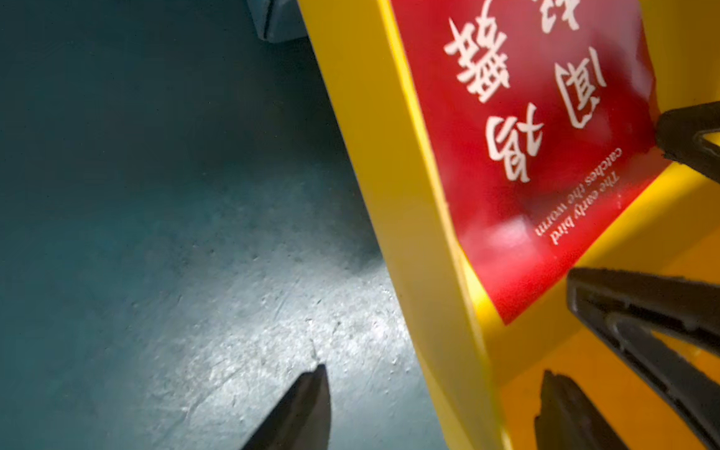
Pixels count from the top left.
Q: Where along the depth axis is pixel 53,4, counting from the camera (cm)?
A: Pixel 53,4 appears at a camera distance of 15.6 cm.
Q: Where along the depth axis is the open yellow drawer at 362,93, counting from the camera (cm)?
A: The open yellow drawer at 362,93 appears at a camera distance of 8.2 cm.
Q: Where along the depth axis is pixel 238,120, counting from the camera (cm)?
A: Pixel 238,120 appears at a camera distance of 17.6 cm.
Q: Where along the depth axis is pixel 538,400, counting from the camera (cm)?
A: Pixel 538,400 appears at a camera distance of 14.0 cm.
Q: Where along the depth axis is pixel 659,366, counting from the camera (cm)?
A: Pixel 659,366 appears at a camera distance of 10.0 cm.
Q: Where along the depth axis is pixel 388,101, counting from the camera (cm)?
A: Pixel 388,101 appears at a camera distance of 7.2 cm.
